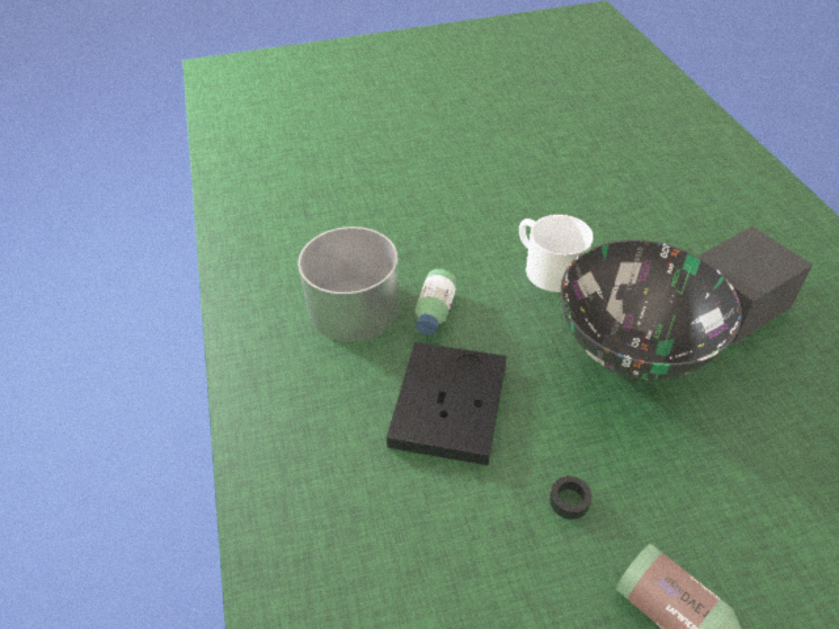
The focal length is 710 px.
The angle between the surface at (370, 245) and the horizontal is 89°.
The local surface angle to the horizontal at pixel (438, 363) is 0°.
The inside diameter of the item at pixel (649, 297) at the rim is 223 mm.
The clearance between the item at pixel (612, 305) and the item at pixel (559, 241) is 39 mm.
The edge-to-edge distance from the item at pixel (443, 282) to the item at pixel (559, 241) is 119 mm.
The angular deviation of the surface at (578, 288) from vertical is 28°.
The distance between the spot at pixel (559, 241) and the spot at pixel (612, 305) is 161 mm.
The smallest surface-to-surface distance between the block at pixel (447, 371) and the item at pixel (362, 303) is 61 mm.
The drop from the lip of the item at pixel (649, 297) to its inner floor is 110 mm.
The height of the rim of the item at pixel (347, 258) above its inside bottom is 98 mm.
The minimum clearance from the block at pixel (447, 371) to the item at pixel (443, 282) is 29 mm.
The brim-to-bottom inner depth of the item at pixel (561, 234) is 74 mm.
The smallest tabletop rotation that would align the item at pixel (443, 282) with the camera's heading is 16°.
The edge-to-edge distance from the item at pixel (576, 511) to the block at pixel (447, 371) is 83 mm.
